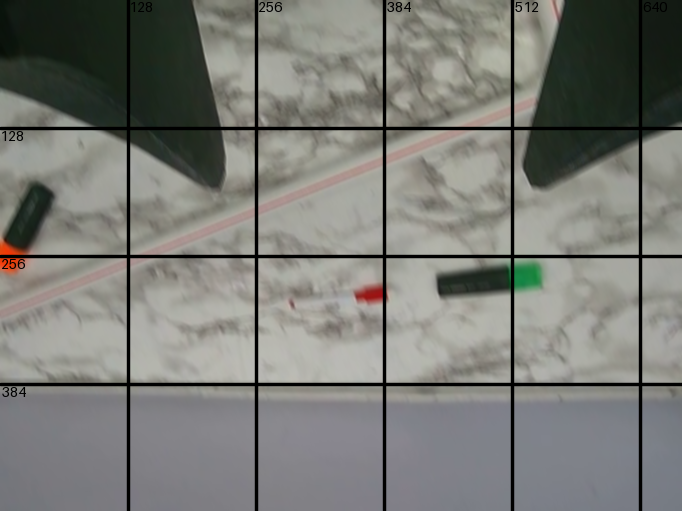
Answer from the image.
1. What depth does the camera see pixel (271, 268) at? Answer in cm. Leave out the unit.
56.2
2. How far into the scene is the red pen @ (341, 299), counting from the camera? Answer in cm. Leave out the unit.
56.9
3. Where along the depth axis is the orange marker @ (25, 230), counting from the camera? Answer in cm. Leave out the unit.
54.8
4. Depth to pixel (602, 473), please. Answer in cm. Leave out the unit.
51.6
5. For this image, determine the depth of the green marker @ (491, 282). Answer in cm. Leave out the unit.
53.6
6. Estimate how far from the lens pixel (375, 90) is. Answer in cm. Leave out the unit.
48.0
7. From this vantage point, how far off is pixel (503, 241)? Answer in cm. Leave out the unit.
53.1
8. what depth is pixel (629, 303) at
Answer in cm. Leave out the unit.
54.9
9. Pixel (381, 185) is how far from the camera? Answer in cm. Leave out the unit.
51.6
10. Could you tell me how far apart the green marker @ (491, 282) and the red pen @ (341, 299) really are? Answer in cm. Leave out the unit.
15.6
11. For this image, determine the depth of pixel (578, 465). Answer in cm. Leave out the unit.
52.6
